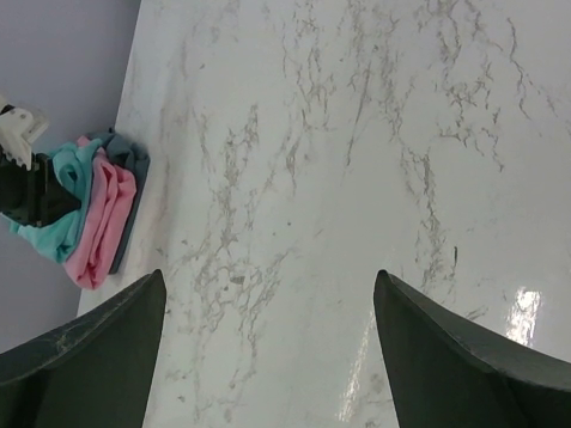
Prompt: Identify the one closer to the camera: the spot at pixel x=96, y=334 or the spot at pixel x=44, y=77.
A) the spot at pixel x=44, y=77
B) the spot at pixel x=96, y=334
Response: B

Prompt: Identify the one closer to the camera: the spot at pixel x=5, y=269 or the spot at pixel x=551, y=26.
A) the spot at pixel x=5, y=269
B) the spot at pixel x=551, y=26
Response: B

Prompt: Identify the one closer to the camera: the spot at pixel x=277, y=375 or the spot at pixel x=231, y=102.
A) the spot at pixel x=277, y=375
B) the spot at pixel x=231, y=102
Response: A

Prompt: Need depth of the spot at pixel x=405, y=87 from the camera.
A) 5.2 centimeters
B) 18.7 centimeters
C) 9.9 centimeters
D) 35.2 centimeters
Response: D

